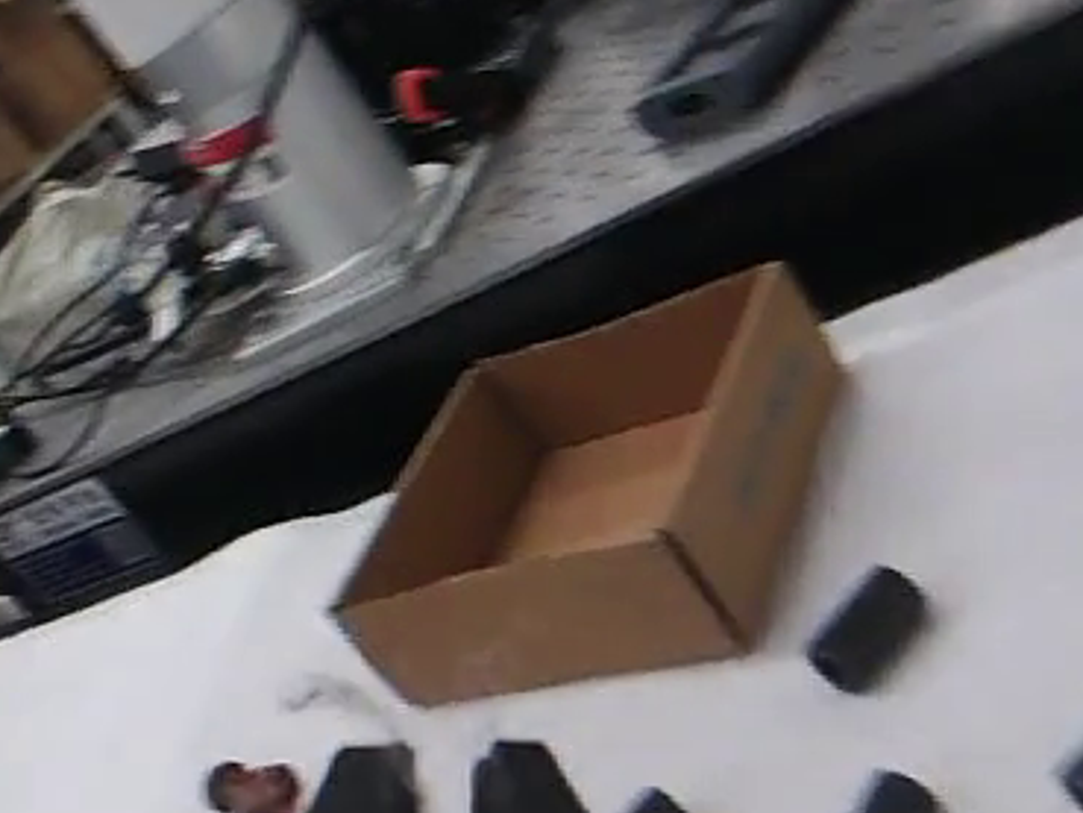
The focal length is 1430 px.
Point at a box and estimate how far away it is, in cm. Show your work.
Location: (600, 515)
Edges: (340, 605), (826, 433)
Span in pixels = sqrt((826 - 340)^2 + (605 - 433)^2) = 516 px
Real span ≈ 18.3 cm
Depth = focal length * real span / span in pixels = 1430 * 18.3 / 516 = 50.7 cm
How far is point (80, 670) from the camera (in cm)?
73.9
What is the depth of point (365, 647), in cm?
51.5
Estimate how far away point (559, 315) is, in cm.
67.0
